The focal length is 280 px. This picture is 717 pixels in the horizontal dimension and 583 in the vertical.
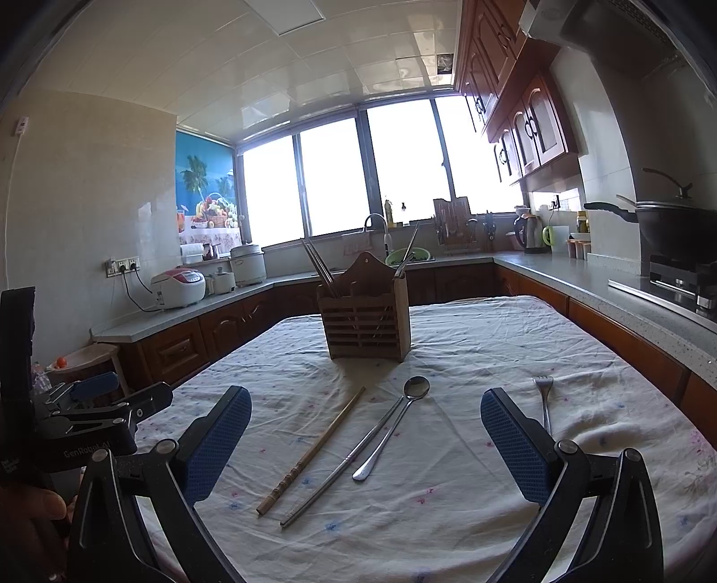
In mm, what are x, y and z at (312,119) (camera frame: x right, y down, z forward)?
(-508, -1823, 2199)

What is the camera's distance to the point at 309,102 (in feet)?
6.35

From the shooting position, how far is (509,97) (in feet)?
3.30

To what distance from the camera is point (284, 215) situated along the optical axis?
2.53 metres

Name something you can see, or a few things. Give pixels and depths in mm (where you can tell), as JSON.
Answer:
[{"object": "wooden utensil holder", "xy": [365, 314], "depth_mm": 470}, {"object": "metal spoon", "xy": [395, 424], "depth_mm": 296}, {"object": "metal chopstick", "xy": [345, 462], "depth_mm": 240}, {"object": "fork", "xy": [544, 398], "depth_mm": 266}, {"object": "wooden chopstick", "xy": [313, 451], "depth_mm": 260}, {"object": "wooden stool", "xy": [93, 358]}]

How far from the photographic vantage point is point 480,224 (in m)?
1.80

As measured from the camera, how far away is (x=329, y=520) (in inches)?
6.74

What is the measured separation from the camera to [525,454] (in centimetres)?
6.8

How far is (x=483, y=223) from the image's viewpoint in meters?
1.79

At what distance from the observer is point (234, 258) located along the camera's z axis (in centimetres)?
189.9

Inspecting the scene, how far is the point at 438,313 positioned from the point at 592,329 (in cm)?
40.4

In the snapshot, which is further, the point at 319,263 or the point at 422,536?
the point at 319,263

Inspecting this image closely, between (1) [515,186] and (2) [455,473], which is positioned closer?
(2) [455,473]

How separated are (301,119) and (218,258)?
1.55m

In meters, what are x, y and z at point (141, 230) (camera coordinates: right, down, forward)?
(-1.430, -0.495, 1.293)

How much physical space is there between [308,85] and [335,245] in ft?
4.65

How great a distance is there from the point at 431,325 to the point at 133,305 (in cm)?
166.5

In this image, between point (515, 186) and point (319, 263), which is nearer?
point (319, 263)
